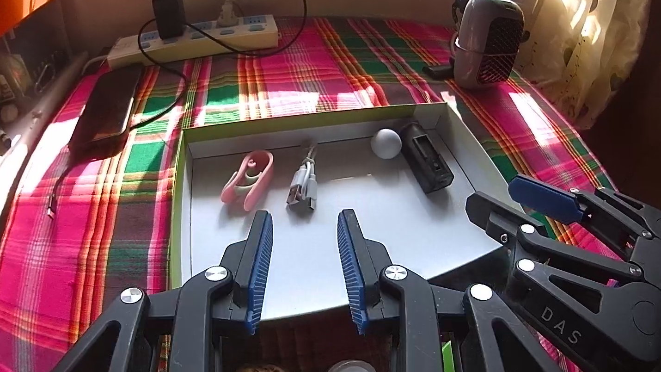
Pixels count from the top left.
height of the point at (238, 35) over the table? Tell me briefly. Measured up from the table, the point at (238, 35) is at 2.4cm.
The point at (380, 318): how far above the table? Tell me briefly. Measured up from the table, the point at (380, 318) is at 10.2cm.
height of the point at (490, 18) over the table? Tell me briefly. Measured up from the table, the point at (490, 18) is at 10.9cm.
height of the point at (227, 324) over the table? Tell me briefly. Measured up from the table, the point at (227, 324) is at 9.9cm.
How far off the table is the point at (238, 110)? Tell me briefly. Measured up from the table, the point at (238, 110) is at 0.0cm.
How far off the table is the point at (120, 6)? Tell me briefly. Relative to the table, the height of the point at (120, 6) is 6.4cm.
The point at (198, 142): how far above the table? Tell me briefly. Measured up from the table, the point at (198, 142) is at 2.2cm.
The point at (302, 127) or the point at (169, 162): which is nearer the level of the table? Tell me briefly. Of the point at (302, 127) and the point at (169, 162), the point at (169, 162) is lower.
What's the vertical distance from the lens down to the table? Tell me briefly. The lens's height over the table is 18.0cm.
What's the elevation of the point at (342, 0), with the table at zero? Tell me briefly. The point at (342, 0) is 3.2cm above the table.
